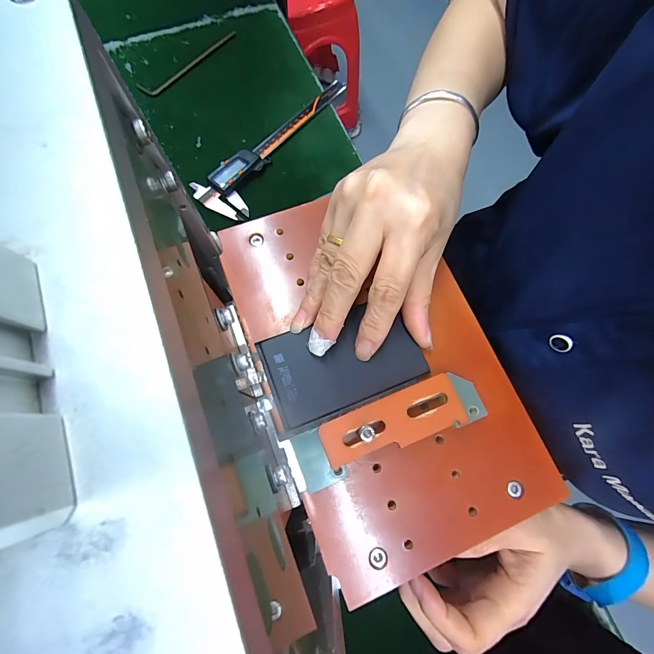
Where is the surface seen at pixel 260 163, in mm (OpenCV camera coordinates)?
(-73, -181, 363)

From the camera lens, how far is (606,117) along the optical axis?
16.5cm

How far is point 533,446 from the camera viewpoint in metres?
0.188

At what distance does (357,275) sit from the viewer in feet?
0.556

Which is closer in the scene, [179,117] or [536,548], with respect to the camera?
[536,548]

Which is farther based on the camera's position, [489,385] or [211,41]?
[211,41]

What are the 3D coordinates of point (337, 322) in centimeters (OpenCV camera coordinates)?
(0.6, -0.2, 18.1)

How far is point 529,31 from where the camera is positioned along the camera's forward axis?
22.6 centimetres

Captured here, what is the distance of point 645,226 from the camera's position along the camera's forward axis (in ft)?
0.497

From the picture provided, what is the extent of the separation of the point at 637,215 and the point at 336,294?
0.485 feet

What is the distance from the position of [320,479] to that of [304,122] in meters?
0.389

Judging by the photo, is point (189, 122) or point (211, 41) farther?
point (211, 41)

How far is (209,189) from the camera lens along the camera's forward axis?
1.167 feet

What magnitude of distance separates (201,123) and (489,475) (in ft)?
1.494

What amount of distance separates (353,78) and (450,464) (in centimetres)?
130.9

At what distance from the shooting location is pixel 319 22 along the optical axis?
0.932 m

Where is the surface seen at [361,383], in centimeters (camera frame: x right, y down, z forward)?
(2.1, 3.3, 19.0)

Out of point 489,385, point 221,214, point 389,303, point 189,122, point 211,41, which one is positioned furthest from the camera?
point 211,41

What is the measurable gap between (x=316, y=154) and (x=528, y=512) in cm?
38.7

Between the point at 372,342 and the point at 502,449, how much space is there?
0.320 feet

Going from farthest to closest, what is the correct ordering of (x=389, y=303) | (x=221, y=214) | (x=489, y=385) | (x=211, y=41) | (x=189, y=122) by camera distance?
1. (x=211, y=41)
2. (x=189, y=122)
3. (x=221, y=214)
4. (x=489, y=385)
5. (x=389, y=303)

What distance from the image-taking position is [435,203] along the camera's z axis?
157 mm

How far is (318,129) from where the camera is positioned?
0.392 meters
